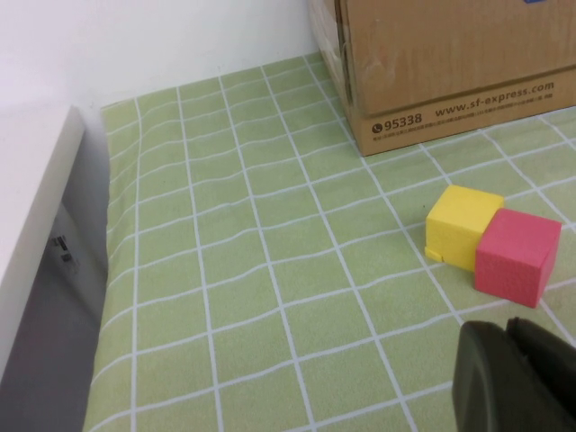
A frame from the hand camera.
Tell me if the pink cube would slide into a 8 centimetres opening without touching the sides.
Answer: Yes
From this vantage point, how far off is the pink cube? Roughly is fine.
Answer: 30 centimetres
